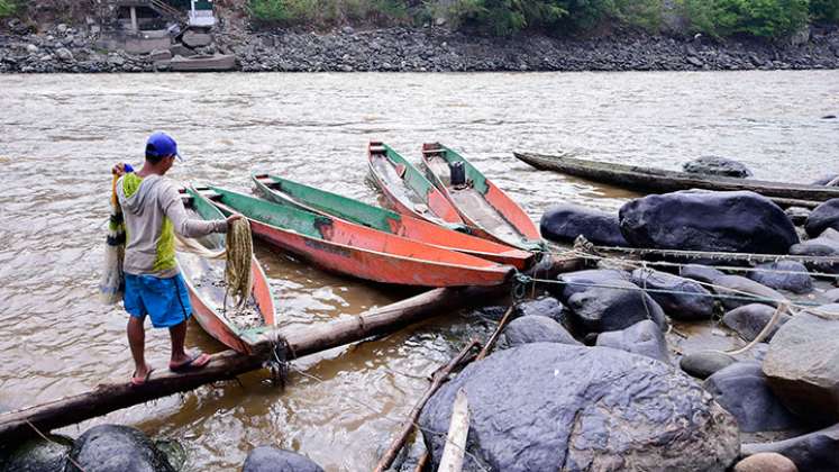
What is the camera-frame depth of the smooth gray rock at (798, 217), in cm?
818.8
